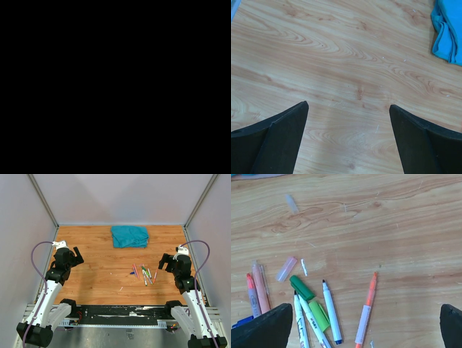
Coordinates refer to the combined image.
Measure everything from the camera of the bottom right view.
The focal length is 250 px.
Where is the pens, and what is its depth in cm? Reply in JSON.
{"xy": [332, 313], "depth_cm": 32.5}
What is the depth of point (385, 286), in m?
0.328
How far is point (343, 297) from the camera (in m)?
0.334
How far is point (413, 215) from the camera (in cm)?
34.1
